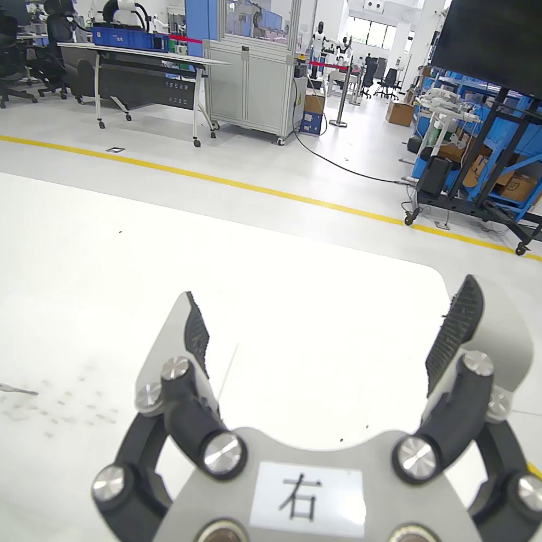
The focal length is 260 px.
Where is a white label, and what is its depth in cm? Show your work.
Location: (295, 498)
Endpoints: (254, 494), (364, 504)
Size in the image = sqrt((364 - 254)^2 + (504 - 494)^2) = 110 px
Physical size ≈ 2.2 cm
Distance = focal length * physical size / size in the image = 260 * 2.2 / 110 = 5.2 cm
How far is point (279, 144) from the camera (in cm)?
307.8
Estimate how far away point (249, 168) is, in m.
2.453
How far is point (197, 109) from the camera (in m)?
2.570
